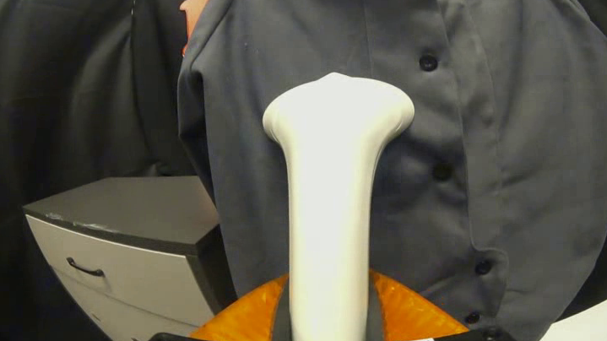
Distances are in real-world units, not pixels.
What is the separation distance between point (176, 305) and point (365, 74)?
15.12 inches

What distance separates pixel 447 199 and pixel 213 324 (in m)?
0.20

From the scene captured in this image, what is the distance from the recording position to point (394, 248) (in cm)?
21.5

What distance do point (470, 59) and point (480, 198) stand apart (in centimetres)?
13.8

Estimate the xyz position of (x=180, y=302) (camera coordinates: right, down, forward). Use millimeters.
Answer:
(-164, 200, 287)

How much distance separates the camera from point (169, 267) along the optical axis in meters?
0.27

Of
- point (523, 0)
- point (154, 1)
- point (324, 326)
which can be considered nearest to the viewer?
point (324, 326)

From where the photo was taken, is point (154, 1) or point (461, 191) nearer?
point (461, 191)

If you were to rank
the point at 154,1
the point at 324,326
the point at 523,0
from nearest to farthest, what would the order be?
the point at 324,326, the point at 523,0, the point at 154,1

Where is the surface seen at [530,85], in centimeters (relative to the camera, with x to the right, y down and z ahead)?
(20.6, -8.6, 17.0)

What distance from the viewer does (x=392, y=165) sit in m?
0.21

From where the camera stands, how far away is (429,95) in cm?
19.0

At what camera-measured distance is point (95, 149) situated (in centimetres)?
85.4

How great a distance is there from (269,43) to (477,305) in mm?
355

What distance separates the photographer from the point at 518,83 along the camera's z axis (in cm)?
17.4

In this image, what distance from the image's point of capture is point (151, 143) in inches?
42.92

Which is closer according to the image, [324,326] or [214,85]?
[324,326]

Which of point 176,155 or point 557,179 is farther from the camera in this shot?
point 176,155

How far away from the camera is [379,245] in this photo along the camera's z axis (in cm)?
21.8

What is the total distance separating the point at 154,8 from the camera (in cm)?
87.8

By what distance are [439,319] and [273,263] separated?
0.584 feet

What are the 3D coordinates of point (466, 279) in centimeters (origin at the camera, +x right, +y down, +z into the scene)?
(14.8, 12.2, 20.1)

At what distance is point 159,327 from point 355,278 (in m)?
0.43
